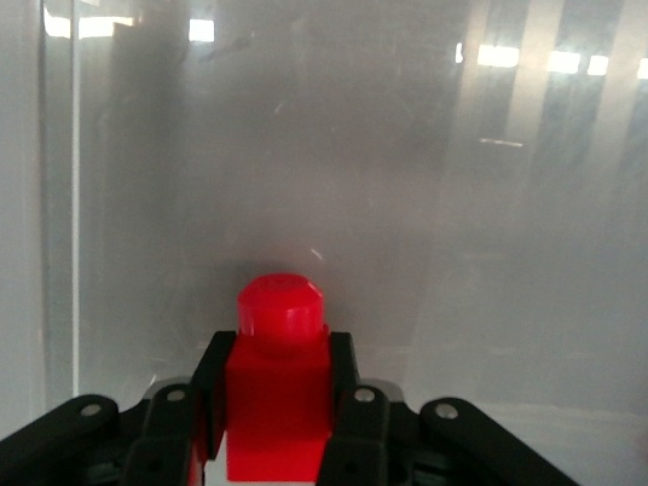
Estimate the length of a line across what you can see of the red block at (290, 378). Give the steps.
Physical size ≈ 2.9 cm
Edges: (226, 378), (329, 378)
Size in pixels = 329 - 226 = 103 px
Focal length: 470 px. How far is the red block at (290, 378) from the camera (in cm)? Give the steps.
Depth = focal length · physical size / size in pixels = 470 · 2.9 / 103 = 13.2 cm
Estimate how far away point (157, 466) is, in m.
0.085
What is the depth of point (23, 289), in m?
0.166
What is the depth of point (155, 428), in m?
0.099
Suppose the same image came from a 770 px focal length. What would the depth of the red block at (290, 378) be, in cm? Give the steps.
Depth = focal length · physical size / size in pixels = 770 · 2.9 / 103 = 21.7 cm
